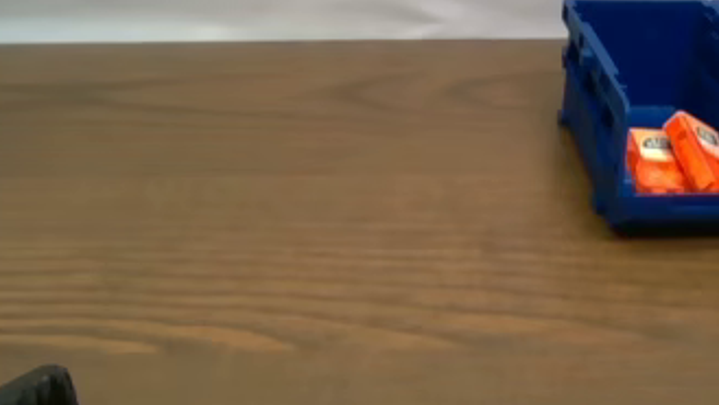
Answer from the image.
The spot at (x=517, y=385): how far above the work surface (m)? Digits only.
0.000
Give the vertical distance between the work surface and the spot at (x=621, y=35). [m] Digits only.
0.057
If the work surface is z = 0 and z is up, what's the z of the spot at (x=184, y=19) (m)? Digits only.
0.020
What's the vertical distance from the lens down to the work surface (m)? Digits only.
0.246
